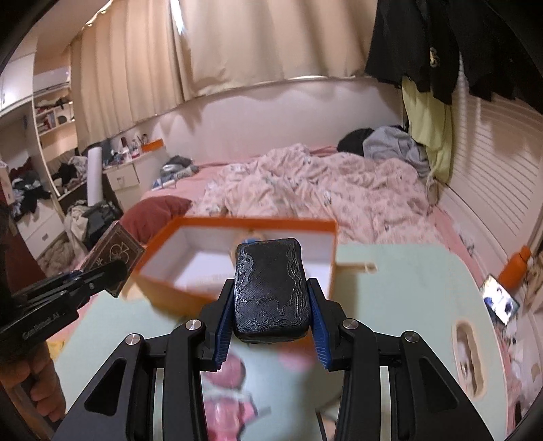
Do you think the black textured rectangular case located at (x=271, y=288) or pixel (x=217, y=61) is closer to the camera? Tell me briefly. Answer: the black textured rectangular case located at (x=271, y=288)
Under 430 millimeters from the camera, pixel (x=285, y=173)? Answer: No.
Need to know the nearer one: pixel (x=276, y=155) or pixel (x=302, y=123). Tell me briefly. Answer: Pixel (x=276, y=155) is closest.
please estimate depth for pixel (x=247, y=82)
Use millimeters. Tell me briefly. Answer: That's 1137 millimeters.
How far is pixel (x=294, y=74) from where the picture was taken (millimeters)? Tell me briefly. Answer: 1044 millimeters or so.
